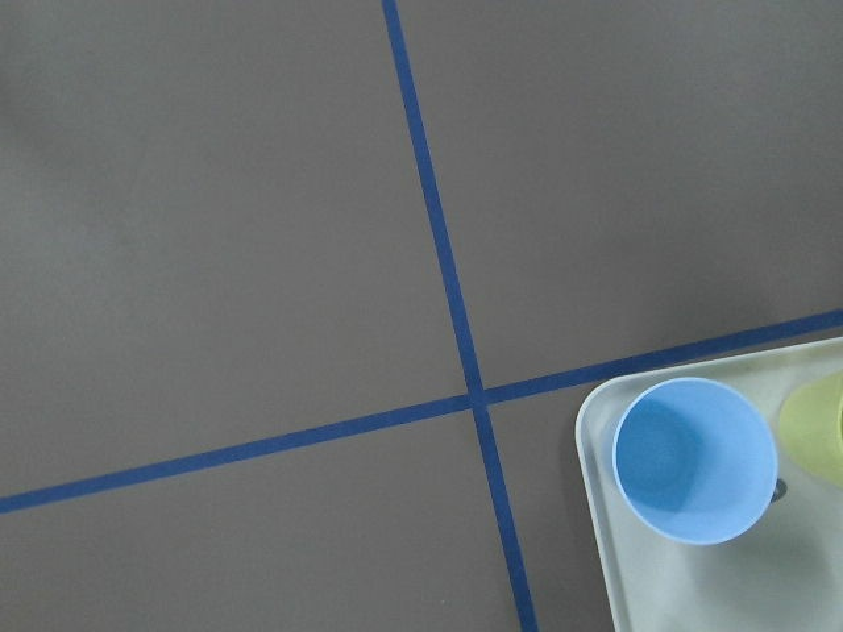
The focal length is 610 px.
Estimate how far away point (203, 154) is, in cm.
42.8
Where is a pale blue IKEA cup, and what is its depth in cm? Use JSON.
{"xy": [694, 460], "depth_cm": 36.0}
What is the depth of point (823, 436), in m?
0.314
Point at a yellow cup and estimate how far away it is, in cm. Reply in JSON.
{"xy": [812, 411], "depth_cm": 32.9}
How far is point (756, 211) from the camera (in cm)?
39.3
